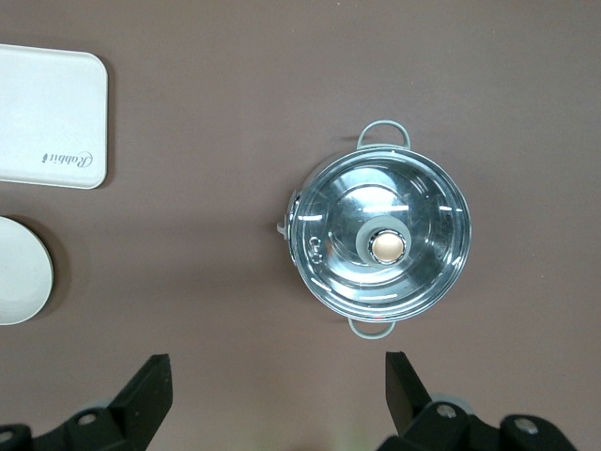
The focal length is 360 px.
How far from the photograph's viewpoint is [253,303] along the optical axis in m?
0.641

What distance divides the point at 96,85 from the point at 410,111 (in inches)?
20.29

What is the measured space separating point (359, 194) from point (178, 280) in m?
0.348

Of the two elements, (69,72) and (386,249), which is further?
(69,72)

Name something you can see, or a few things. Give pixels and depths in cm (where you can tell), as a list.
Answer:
- empty Rabbit tray [49, 117]: 60.3 cm
- glass lid [381, 246]
- round plate [18, 270]: 64.9 cm

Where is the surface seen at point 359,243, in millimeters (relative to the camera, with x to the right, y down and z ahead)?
(71, 21, 458)

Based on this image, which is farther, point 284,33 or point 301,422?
point 301,422

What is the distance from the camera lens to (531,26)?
0.555 metres

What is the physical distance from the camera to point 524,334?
62.9 cm

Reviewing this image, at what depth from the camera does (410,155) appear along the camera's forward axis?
1.556ft

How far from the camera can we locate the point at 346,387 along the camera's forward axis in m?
0.658

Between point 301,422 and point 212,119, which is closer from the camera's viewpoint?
point 212,119

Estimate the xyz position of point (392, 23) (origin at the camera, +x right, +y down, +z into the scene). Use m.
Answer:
(0.141, -0.317, 0.563)

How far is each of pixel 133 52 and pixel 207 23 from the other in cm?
12.9

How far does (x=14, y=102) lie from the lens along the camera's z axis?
0.602 meters

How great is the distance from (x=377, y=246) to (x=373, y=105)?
265 mm

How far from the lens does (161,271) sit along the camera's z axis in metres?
0.640

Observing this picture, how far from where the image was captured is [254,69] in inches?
22.89
